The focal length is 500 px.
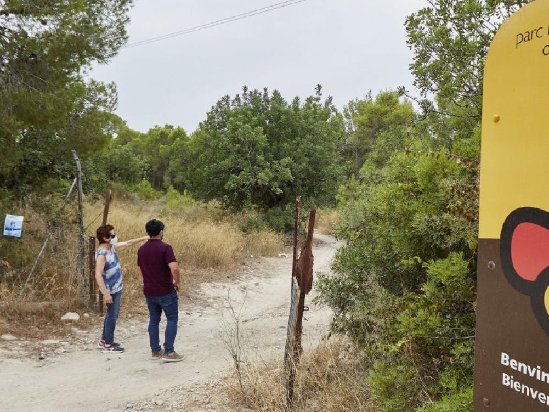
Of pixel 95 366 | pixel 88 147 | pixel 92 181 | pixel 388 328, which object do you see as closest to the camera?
pixel 388 328

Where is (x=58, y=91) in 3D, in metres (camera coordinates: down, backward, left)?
(-2.03, -9.94, 3.79)

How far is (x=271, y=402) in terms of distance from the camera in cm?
429

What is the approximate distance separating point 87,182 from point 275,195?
6.24 m

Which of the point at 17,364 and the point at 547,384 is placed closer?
the point at 547,384

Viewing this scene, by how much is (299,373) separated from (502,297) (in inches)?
129

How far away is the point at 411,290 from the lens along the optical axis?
334cm

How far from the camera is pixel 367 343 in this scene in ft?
12.4

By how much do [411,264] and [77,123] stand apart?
9.52 meters

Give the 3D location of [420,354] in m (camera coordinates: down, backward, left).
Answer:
(0.91, -2.95, -0.90)

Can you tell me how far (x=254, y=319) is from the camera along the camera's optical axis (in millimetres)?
8486

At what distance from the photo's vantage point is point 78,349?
23.2 ft

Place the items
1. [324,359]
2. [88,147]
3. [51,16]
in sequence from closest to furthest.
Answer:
[324,359] < [51,16] < [88,147]

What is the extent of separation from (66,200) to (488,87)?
1000cm

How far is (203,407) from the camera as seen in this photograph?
4.81 m

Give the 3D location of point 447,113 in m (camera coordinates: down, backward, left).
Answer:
(-0.86, -4.54, -1.62)

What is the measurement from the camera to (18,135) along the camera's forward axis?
12.1 metres

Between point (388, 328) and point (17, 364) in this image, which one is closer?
point (388, 328)

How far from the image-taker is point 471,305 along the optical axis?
256cm

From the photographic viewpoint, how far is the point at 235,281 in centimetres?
1125

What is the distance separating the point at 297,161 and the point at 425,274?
15148 mm

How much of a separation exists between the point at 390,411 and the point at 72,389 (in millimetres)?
4068

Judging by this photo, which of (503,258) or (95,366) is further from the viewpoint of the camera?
(95,366)
